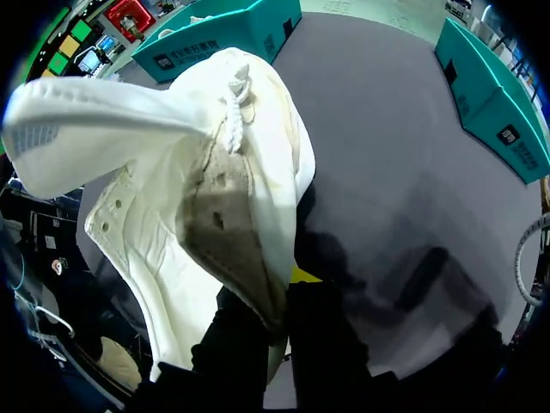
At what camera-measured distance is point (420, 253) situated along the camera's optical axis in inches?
7.06

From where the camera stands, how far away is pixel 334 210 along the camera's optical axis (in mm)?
216

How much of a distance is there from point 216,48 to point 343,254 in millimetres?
399

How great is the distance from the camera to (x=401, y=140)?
214 mm

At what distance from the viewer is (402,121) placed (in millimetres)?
218

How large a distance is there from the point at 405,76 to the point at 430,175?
8.34 inches

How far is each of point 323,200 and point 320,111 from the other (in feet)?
0.444

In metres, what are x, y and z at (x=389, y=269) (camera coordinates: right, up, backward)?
(0.140, -0.091, -0.186)

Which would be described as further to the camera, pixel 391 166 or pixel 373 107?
pixel 373 107

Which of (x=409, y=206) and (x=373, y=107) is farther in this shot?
(x=373, y=107)

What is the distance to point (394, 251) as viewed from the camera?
18.9 cm

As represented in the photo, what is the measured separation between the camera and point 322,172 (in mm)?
229

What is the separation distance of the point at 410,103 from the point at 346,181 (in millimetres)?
198

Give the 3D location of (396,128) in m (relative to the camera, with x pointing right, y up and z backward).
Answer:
(0.178, 0.104, -0.219)

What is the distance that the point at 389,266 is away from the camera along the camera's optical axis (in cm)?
18.7

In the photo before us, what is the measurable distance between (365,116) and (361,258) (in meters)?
0.201

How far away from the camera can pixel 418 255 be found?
0.179m

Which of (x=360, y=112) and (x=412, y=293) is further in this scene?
(x=360, y=112)

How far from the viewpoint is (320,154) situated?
23.4cm

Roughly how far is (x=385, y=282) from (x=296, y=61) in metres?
0.397

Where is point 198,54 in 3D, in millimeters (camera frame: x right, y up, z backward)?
(-164, 291, -258)
